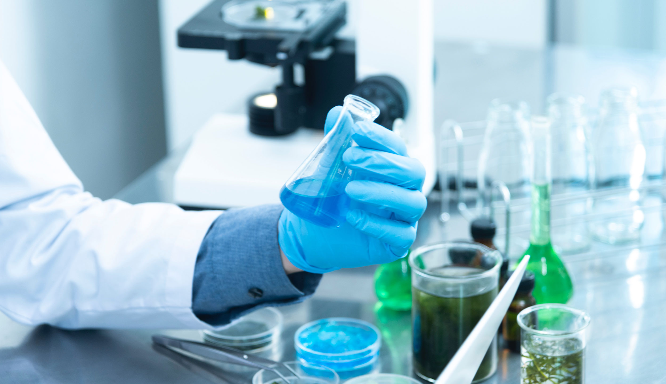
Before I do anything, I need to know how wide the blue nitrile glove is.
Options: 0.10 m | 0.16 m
0.10 m
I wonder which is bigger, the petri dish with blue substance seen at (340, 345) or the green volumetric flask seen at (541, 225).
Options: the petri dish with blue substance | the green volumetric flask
the green volumetric flask
